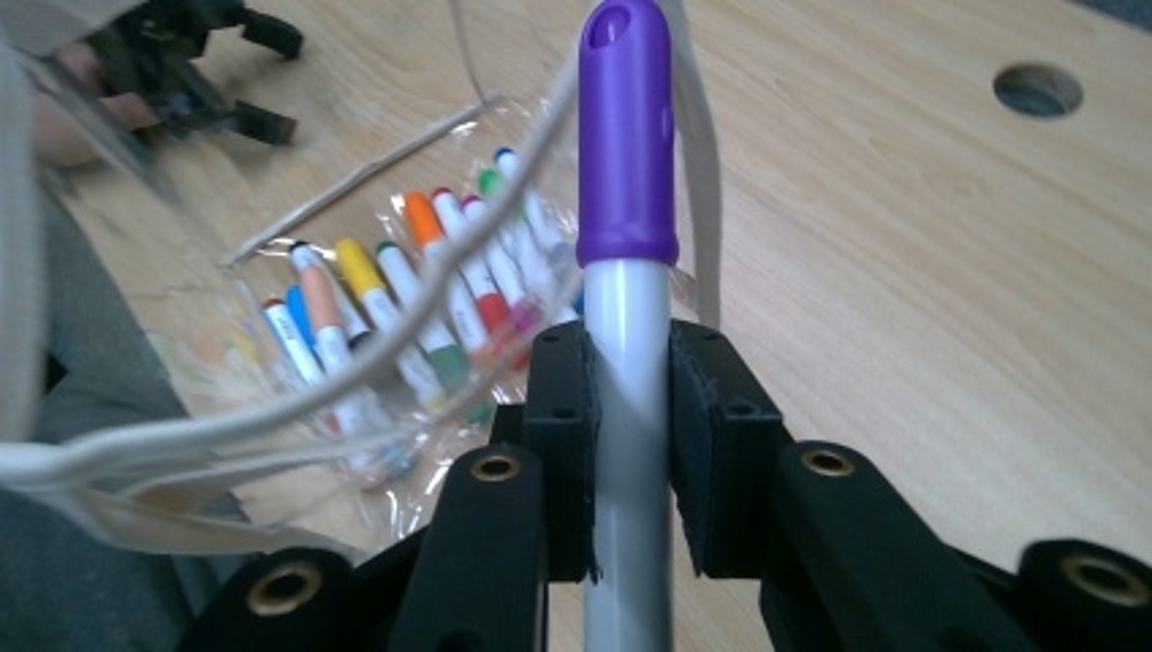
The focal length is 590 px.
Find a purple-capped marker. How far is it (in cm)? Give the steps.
Position in the image: (628, 150)
Edges: (585, 326), (669, 326)
Span in the image = 669 - 585 = 84 px
Actual span ≈ 1.4 cm
Depth = focal length · actual span / span in the image = 590 · 1.4 / 84 = 9.8 cm
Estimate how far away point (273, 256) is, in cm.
37.7
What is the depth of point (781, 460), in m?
0.072
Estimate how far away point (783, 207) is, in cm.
35.1
